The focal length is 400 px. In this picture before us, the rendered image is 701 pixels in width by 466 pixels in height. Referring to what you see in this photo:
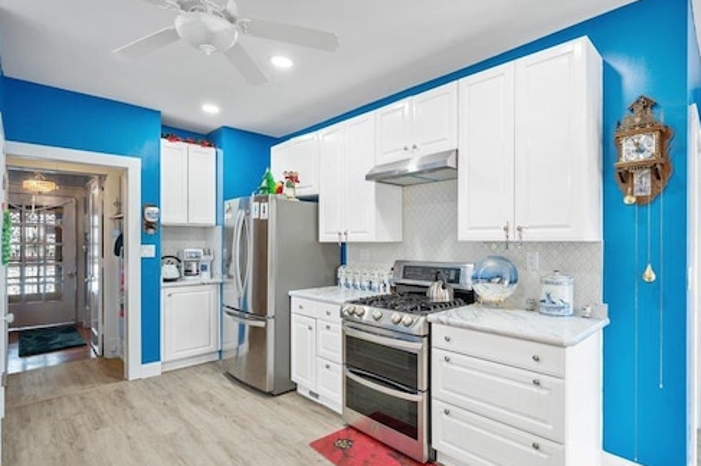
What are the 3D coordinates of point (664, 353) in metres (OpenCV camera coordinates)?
(1.74, 0.66, 2.05)

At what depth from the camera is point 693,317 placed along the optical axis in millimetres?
2126

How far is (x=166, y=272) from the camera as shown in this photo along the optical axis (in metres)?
4.62

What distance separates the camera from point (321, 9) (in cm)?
244

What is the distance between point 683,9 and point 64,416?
5.04m

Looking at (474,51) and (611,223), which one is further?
(474,51)

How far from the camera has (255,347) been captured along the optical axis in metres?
3.77

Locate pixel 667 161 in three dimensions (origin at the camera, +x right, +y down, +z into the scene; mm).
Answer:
(1733, -388, 2060)

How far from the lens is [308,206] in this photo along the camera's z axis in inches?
156

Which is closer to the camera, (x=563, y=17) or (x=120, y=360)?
(x=563, y=17)

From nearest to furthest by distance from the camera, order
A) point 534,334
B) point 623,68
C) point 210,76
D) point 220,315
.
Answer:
point 534,334 → point 623,68 → point 210,76 → point 220,315

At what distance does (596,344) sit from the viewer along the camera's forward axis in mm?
2187

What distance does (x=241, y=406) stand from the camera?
3.45 meters

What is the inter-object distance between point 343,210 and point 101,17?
6.95 feet

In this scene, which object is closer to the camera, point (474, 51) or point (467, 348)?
point (467, 348)

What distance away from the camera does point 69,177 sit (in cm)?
685

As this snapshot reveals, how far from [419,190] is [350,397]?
5.96 ft

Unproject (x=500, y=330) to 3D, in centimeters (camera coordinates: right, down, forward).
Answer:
(81, 52, 205)

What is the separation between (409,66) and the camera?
124 inches

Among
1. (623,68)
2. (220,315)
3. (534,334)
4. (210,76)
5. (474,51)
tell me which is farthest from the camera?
(220,315)

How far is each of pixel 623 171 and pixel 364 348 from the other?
6.58ft

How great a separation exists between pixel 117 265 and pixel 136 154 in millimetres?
1680

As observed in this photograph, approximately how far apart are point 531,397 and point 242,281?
2840 millimetres
